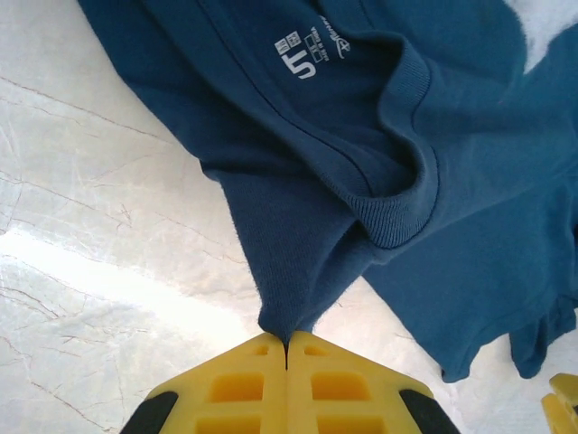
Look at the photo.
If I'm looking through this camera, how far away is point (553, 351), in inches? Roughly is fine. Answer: 17 inches
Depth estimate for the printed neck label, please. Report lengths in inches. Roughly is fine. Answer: 7 inches
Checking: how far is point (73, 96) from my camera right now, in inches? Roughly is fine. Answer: 6 inches
